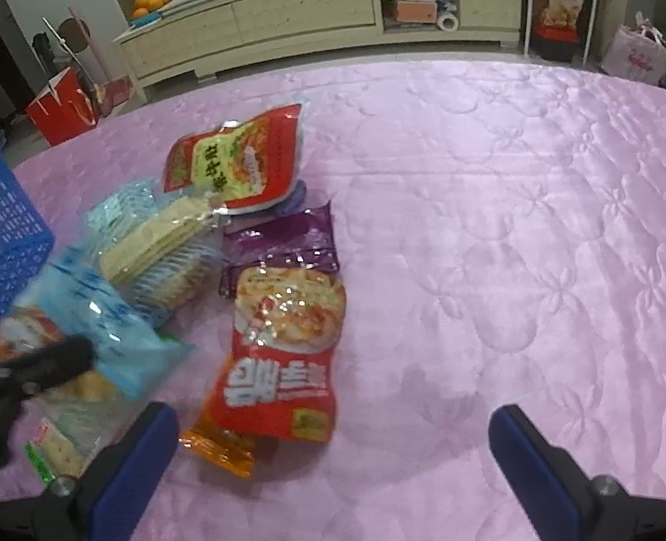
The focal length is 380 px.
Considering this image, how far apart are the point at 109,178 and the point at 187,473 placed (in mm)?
297

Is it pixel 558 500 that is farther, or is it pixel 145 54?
pixel 145 54

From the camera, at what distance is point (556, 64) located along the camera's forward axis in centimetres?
112.0

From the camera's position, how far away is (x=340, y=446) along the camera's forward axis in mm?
150

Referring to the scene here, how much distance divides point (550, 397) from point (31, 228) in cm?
40.4

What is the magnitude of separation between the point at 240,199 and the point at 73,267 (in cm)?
11.8

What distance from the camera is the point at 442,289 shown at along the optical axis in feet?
0.615

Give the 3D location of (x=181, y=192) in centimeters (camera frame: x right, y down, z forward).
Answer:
(-11.2, -5.9, 25.7)

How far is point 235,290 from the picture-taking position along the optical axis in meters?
0.206

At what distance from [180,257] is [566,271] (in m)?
0.218

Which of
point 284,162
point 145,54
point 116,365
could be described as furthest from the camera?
point 145,54

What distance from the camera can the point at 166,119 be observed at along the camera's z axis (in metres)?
0.363

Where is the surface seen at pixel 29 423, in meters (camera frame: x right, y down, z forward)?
(-0.208, 0.099, 0.175)

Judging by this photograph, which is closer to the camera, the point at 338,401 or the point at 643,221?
the point at 338,401

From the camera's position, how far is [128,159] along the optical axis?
33.1 cm

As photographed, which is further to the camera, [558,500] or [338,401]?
[338,401]

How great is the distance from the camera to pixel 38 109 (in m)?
1.076

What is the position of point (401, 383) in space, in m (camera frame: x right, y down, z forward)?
(0.031, 0.051, 0.163)

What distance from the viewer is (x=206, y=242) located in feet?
0.671

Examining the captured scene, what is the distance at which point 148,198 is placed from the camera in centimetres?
25.7

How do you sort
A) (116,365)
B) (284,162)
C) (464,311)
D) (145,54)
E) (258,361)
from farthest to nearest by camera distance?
(145,54)
(284,162)
(464,311)
(258,361)
(116,365)

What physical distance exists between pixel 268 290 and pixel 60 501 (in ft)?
0.434

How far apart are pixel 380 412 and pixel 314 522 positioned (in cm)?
5.8
